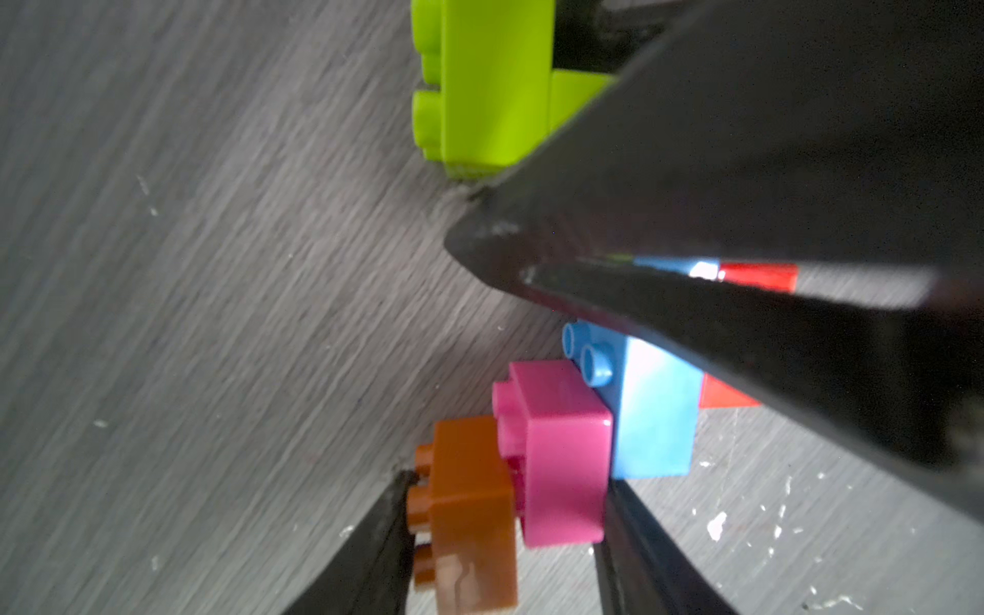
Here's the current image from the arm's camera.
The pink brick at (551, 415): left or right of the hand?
Right.
